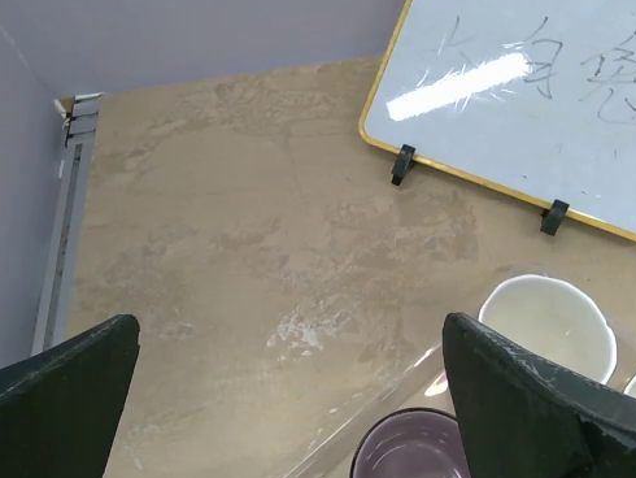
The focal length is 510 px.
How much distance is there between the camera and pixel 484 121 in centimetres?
47.6

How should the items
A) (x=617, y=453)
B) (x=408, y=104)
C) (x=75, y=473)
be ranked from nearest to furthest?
(x=617, y=453) → (x=75, y=473) → (x=408, y=104)

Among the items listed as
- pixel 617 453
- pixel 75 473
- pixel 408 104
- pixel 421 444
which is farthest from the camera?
pixel 408 104

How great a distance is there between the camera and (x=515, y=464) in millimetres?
96

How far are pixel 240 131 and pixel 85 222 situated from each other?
7.58 inches

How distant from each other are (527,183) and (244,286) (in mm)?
277

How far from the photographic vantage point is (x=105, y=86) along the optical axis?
62.7 centimetres

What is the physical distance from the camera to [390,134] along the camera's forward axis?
503mm

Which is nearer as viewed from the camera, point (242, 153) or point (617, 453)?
point (617, 453)

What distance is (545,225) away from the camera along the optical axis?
44.5 centimetres

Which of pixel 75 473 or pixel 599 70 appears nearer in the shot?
pixel 75 473

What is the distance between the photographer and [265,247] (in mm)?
487

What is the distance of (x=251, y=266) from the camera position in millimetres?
477

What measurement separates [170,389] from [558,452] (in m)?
0.390

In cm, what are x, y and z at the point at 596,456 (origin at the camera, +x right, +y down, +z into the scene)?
(3.9, 3.0, 6.9)

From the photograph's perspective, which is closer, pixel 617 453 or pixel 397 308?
pixel 617 453

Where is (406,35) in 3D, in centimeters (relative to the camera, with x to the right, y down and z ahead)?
(8.8, -20.1, 49.9)

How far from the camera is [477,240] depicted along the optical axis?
473 millimetres

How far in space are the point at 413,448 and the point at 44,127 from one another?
53.6 centimetres

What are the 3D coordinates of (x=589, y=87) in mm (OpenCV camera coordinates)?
(242, -135, 447)

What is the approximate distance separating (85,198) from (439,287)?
0.381 m

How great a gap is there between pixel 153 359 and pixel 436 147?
1.069 feet

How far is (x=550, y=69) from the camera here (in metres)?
0.458
